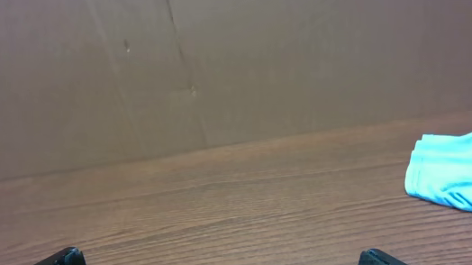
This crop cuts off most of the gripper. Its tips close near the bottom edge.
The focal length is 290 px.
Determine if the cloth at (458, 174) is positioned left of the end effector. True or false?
false

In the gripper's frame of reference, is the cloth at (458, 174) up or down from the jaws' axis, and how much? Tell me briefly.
Shift 10.6 cm down.

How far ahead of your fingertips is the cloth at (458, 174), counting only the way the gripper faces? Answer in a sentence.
The forward distance from the fingertips along the gripper's axis to the cloth at (458, 174) is 26.3 cm.

